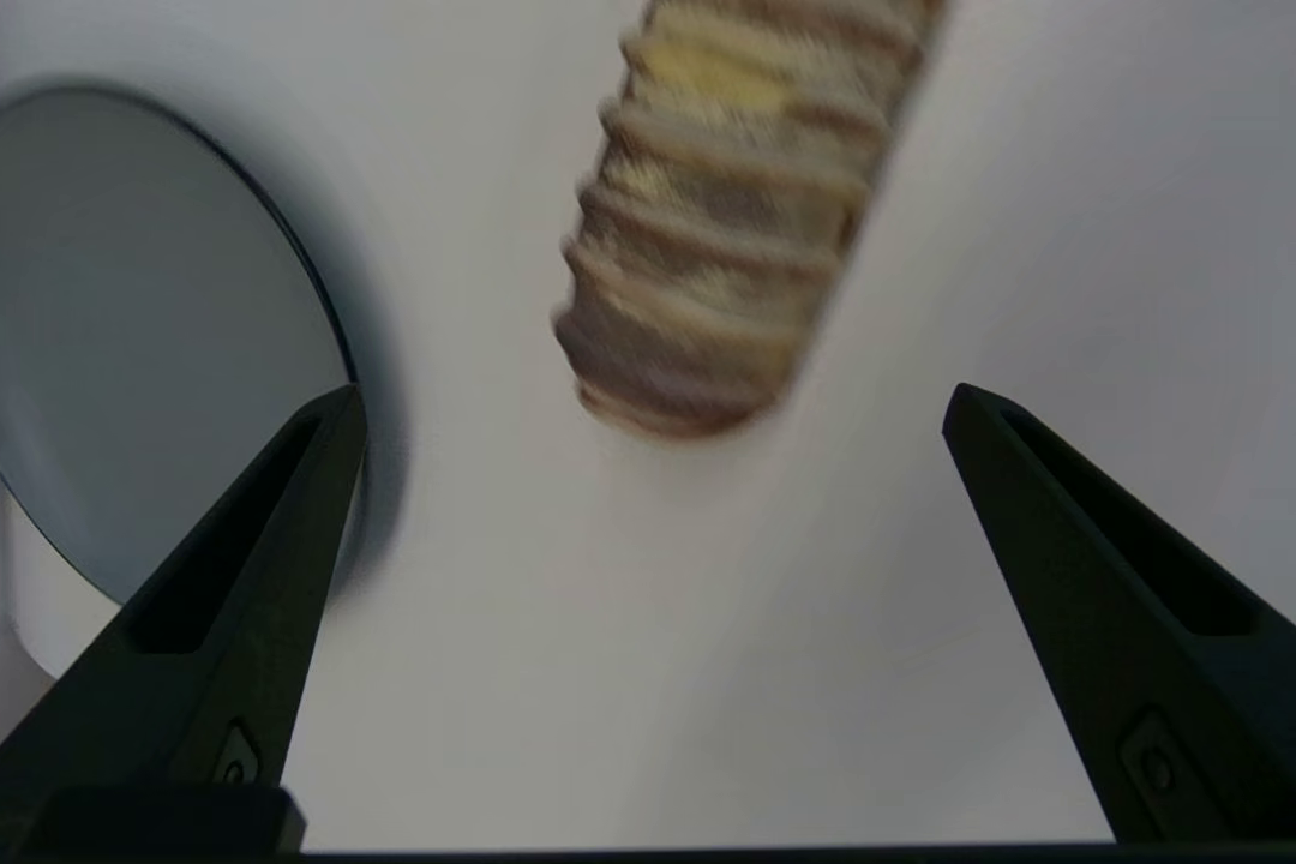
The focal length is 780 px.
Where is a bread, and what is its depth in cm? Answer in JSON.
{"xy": [726, 193], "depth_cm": 17.0}
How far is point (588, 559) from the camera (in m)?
0.273
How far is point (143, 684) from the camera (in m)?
0.069
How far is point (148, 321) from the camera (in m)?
0.306
